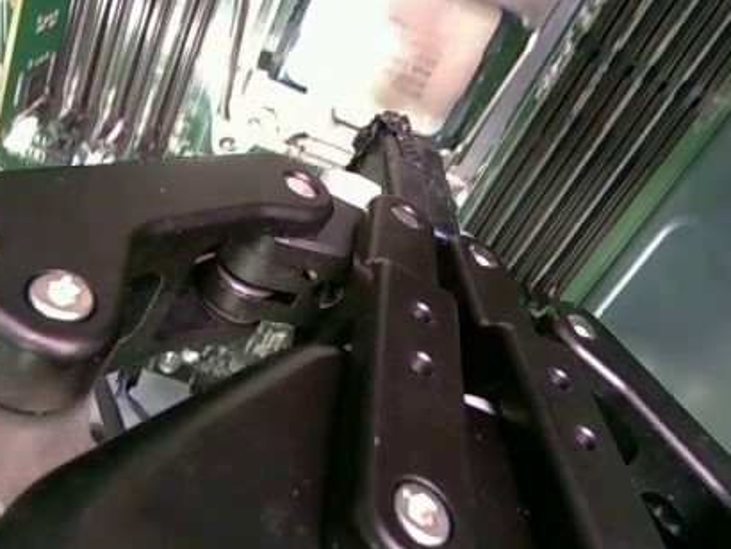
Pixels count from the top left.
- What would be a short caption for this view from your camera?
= Gripper over a computer motherboard
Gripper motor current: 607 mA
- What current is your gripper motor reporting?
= 607 mA
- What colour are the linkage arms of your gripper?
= Black
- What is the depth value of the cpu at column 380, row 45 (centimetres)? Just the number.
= 17.1
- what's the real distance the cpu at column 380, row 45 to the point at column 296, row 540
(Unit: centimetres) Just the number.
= 13.2
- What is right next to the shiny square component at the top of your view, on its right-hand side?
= A row of long, dark parallel slots
